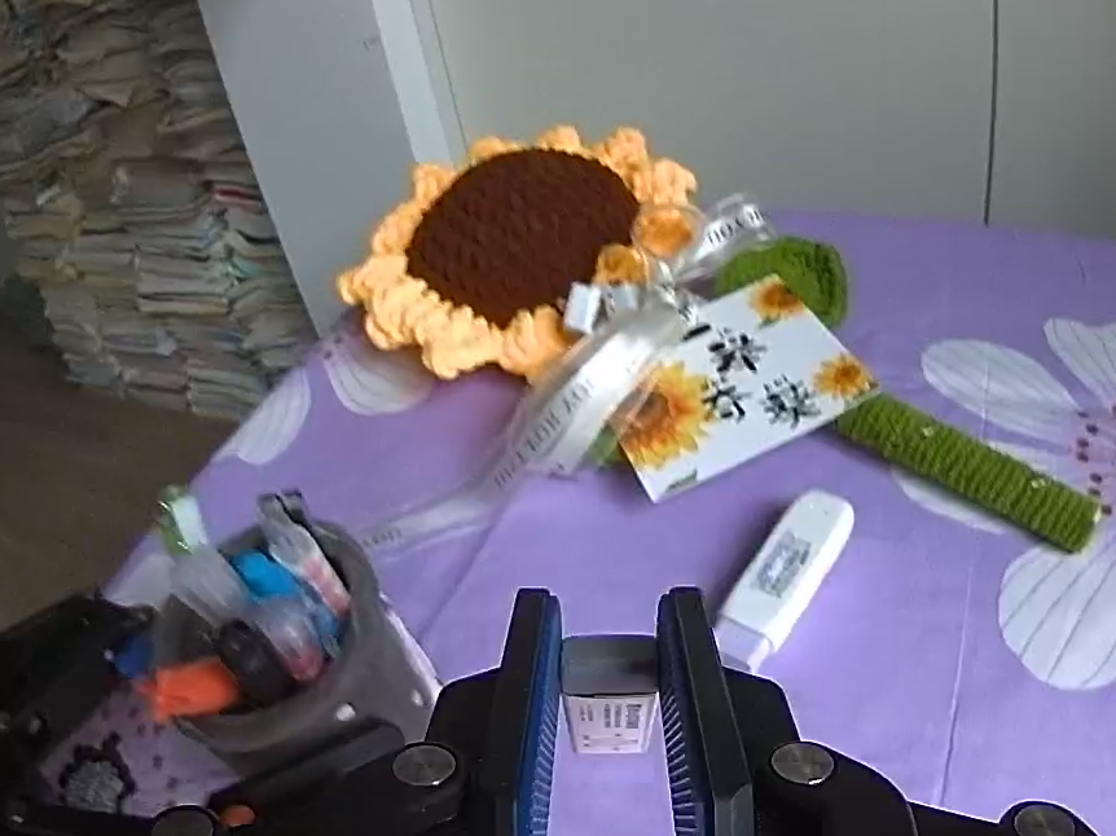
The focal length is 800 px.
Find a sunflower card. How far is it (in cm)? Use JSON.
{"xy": [759, 369], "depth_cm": 34.8}
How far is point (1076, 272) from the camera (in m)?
0.420
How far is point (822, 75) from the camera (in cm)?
63.9
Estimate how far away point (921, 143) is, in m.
0.645
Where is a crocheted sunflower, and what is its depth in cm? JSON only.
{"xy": [471, 271], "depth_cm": 40.6}
